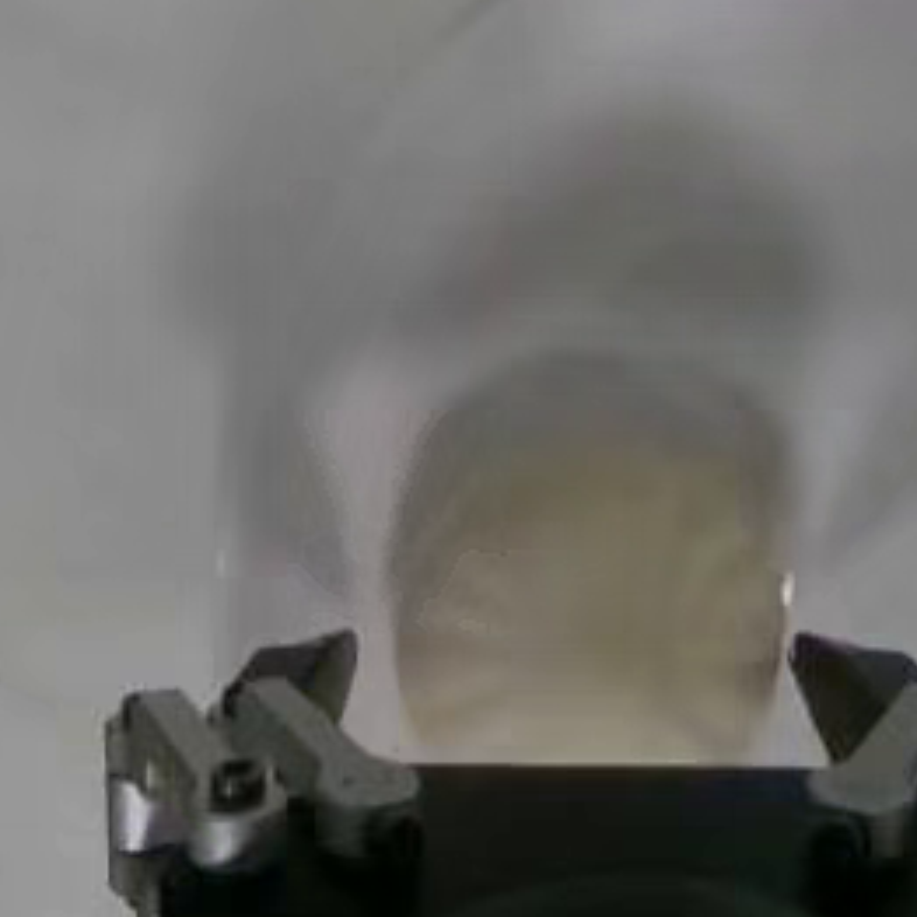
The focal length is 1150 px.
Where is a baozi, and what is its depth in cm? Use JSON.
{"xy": [582, 561], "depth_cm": 24.1}
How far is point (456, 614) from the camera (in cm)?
24.3
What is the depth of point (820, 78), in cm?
23.1
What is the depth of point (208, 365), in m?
0.24
